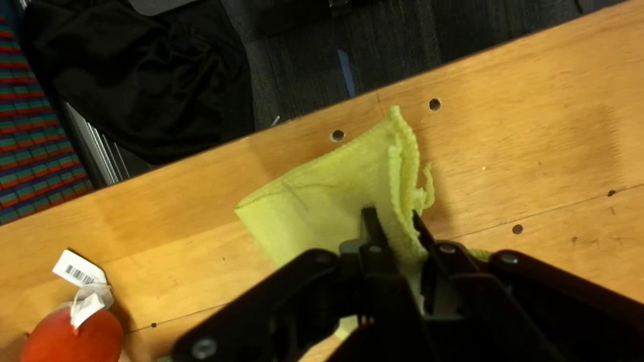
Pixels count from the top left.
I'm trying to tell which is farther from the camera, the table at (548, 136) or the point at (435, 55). point at (435, 55)
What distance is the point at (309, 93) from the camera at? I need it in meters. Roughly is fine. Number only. 1.17
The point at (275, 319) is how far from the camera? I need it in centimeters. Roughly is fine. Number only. 9
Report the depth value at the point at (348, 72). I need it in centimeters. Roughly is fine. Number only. 114
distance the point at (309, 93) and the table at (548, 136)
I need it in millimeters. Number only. 934
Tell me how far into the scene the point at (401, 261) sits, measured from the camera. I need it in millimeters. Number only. 144
